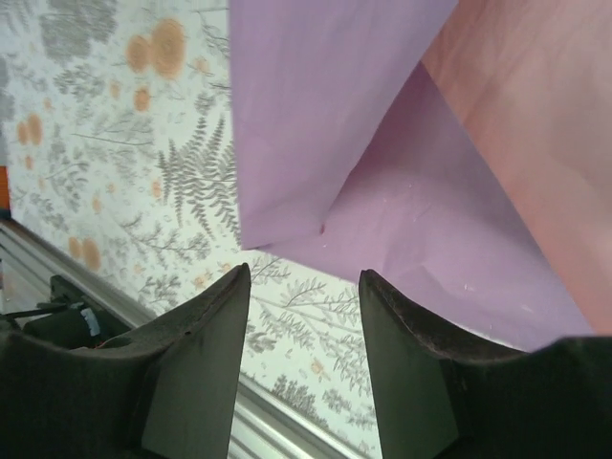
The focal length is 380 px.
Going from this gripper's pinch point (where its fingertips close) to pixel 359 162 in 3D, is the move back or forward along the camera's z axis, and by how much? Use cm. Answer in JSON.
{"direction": "forward", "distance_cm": 7.8}

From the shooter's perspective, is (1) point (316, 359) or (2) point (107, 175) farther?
(2) point (107, 175)

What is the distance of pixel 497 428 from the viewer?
48 millimetres

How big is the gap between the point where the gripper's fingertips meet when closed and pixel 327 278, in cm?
11.0

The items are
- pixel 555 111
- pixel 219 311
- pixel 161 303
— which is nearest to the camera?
pixel 219 311

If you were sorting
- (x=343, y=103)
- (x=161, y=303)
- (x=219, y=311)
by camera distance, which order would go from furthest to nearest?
(x=161, y=303), (x=343, y=103), (x=219, y=311)

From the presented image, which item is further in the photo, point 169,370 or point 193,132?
point 193,132

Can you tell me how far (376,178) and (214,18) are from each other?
172 mm

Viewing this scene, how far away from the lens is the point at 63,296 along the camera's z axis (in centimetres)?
48.7

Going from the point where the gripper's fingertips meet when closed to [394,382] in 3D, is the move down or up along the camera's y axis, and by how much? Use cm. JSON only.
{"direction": "down", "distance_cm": 1.7}

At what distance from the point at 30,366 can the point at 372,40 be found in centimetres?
21.9

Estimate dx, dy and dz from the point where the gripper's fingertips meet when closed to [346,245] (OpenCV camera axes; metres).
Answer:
(0.027, -0.008, 0.094)

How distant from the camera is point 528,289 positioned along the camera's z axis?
18.8 cm

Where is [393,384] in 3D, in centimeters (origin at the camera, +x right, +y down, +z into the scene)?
(2.1, 3.8, 9.0)

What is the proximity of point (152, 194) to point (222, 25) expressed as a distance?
0.17 metres

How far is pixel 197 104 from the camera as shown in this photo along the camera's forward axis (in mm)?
299

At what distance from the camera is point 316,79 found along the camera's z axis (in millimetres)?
234

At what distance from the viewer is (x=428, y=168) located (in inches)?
8.08

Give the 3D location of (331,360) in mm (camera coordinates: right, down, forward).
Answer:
(17, 94, 267)

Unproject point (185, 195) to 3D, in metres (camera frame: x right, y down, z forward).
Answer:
(-0.107, -0.028, 0.327)

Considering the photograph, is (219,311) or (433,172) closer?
(219,311)

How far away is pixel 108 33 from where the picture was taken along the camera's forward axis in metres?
0.35

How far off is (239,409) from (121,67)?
0.33 metres

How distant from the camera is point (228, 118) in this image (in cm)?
28.3

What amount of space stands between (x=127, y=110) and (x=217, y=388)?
33.2 centimetres

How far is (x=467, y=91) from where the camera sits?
0.19 metres

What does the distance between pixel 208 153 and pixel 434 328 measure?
0.26m
